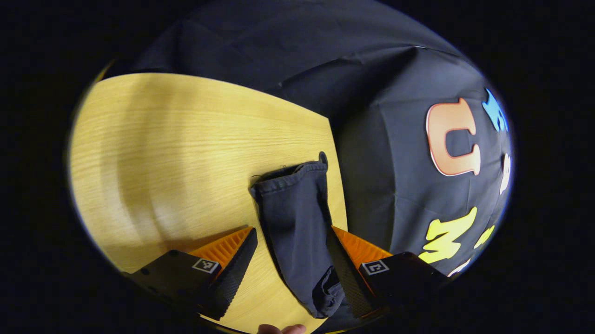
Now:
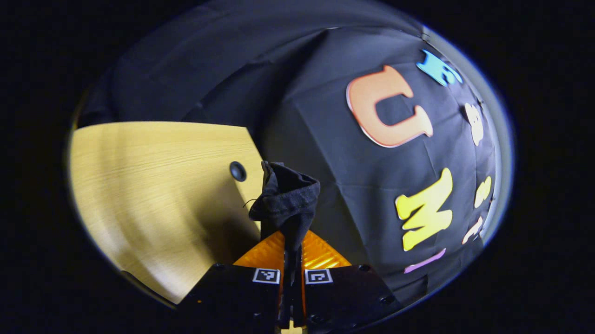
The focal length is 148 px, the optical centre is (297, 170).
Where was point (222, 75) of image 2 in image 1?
[312, 61]
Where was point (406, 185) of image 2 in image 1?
[444, 212]
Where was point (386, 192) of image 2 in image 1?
[428, 213]
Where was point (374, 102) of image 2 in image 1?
[446, 131]
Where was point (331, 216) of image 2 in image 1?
[376, 222]
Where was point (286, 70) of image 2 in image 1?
[378, 75]
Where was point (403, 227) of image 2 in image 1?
[424, 247]
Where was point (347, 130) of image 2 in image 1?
[419, 149]
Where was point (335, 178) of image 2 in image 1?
[395, 189]
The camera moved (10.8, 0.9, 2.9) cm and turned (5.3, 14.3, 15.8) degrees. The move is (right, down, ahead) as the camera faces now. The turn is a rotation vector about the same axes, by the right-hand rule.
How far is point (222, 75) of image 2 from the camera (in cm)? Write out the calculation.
In image 1: (312, 61)
Lens distortion: too large to triangulate
Depth ≈ 38.9 cm
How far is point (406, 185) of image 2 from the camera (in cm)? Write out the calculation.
In image 1: (444, 212)
Lens distortion: too large to triangulate
Depth ≈ 40.7 cm
